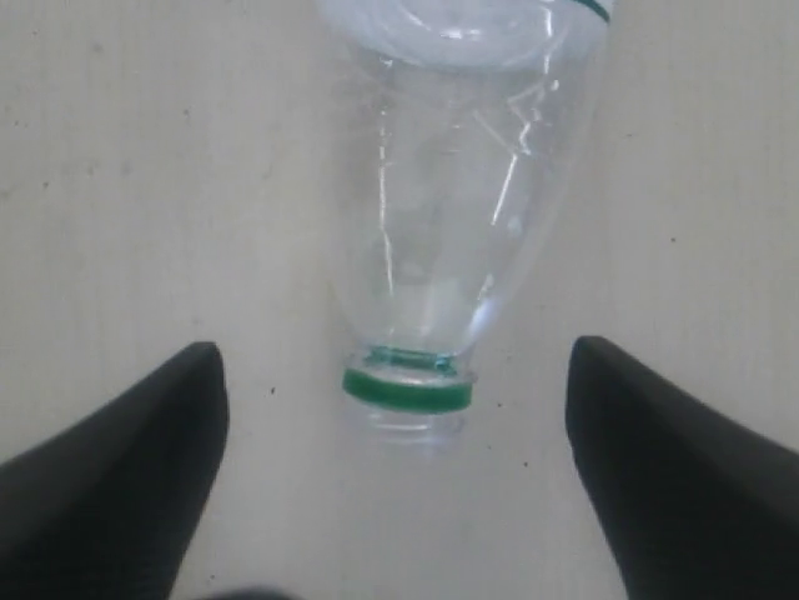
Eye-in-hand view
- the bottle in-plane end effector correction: Right: 1.7 cm, up: 5.6 cm.
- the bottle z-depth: 17.8 cm.
